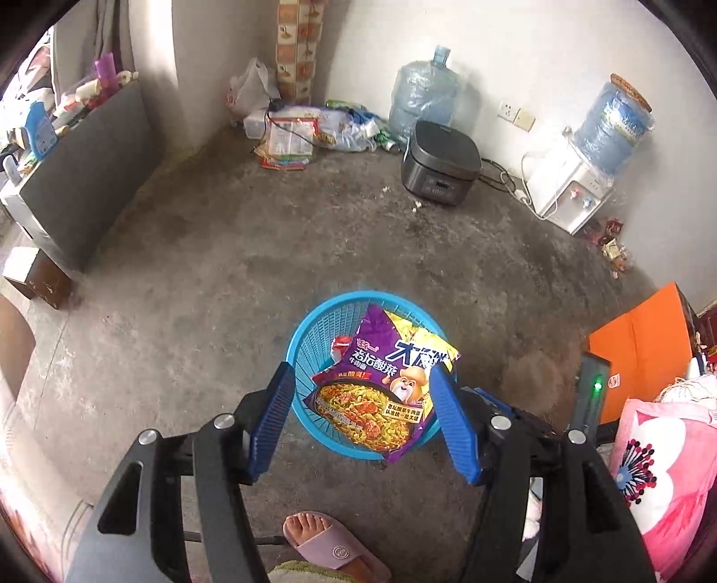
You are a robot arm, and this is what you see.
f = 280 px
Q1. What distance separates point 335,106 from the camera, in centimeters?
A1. 101.5 centimeters

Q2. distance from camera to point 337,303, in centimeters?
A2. 41.7 centimeters

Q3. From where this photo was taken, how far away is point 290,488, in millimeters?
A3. 457 millimeters

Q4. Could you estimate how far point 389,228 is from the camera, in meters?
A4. 0.789 meters

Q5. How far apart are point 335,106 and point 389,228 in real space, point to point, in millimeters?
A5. 729 millimeters

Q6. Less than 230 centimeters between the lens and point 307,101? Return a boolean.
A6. True

